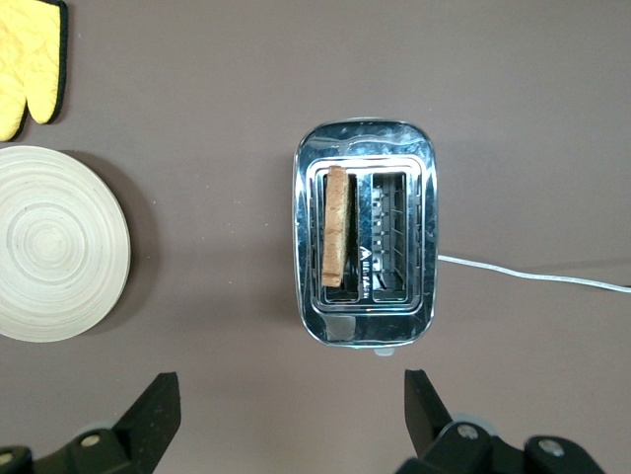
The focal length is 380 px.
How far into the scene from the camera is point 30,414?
2.142 ft

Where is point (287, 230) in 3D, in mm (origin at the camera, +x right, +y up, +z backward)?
(-47, 12, -594)

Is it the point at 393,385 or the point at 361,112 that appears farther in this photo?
the point at 393,385

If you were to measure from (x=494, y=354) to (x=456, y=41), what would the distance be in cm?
47.7

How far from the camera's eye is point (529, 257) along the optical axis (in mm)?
580

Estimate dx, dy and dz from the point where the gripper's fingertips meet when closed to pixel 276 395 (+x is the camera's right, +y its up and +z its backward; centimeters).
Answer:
(-5.7, -19.8, -46.2)

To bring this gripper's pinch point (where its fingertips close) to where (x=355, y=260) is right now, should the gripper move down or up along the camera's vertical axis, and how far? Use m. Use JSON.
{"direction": "up", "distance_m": 0.035}

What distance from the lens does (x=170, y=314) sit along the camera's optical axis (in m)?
0.620

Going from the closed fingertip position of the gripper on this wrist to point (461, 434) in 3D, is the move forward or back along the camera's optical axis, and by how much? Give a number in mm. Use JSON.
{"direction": "back", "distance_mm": 60}

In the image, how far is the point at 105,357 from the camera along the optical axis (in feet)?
2.086

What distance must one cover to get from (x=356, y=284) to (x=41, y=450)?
2.133 ft

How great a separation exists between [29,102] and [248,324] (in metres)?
0.475

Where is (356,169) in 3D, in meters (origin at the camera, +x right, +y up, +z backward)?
(0.040, 0.073, -0.401)

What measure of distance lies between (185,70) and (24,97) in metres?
0.250

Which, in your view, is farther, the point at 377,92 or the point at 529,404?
the point at 529,404

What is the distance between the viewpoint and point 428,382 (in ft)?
0.440

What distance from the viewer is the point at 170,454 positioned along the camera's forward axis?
647 mm

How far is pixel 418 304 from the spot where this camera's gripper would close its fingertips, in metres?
0.281

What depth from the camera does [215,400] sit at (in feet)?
2.073

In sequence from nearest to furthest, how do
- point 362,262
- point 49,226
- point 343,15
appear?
point 362,262 → point 343,15 → point 49,226

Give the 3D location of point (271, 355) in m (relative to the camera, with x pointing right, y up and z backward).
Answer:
(-0.075, -0.190, -0.619)

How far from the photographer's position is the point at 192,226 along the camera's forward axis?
60.1 cm

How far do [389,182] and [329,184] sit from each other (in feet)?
0.347

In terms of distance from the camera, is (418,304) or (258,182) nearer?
(418,304)

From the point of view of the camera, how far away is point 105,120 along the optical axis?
588 millimetres

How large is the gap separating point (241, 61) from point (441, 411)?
0.572 meters

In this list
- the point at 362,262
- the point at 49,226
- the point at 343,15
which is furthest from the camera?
the point at 49,226
